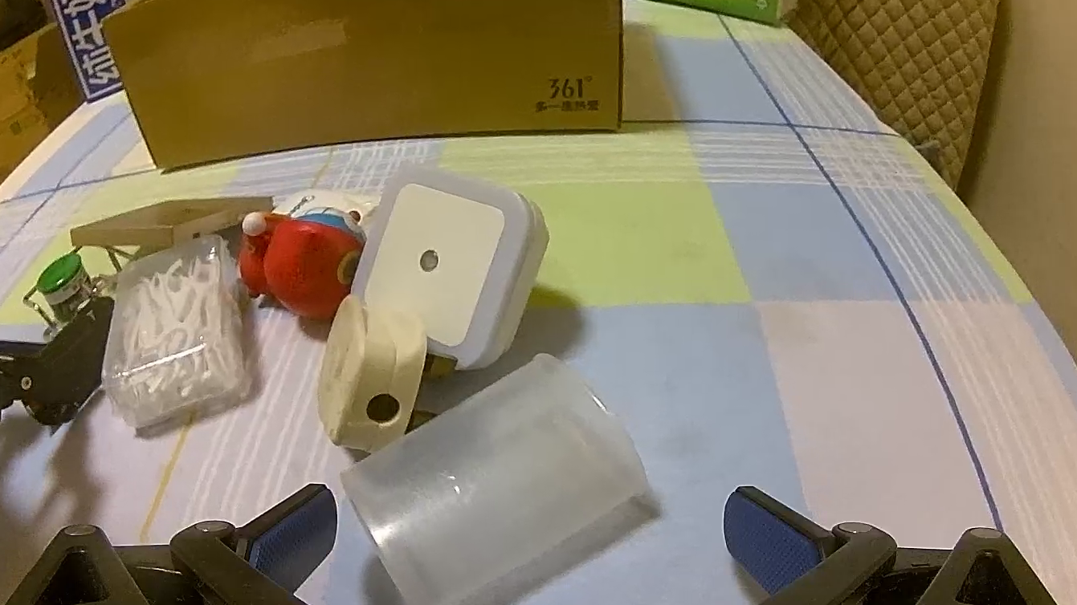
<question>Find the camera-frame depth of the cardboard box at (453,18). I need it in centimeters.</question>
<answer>~29.1 centimeters</answer>
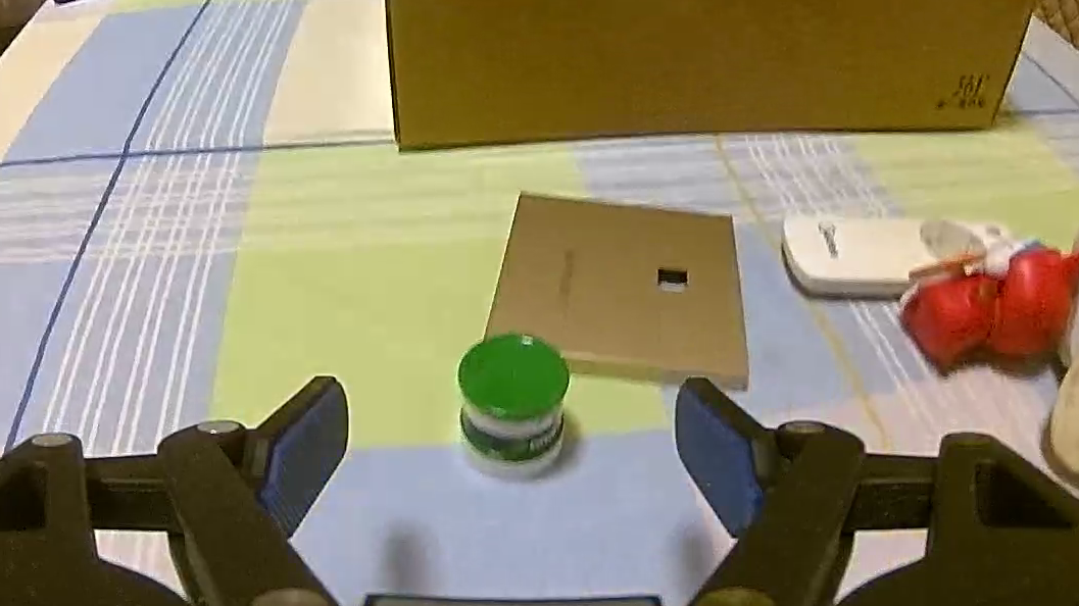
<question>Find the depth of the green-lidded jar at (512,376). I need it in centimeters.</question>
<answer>~20.3 centimeters</answer>
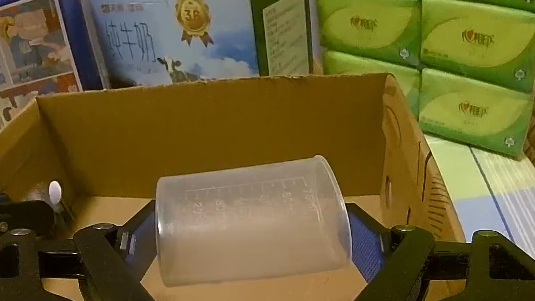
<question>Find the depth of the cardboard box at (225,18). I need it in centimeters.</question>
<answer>~34.9 centimeters</answer>
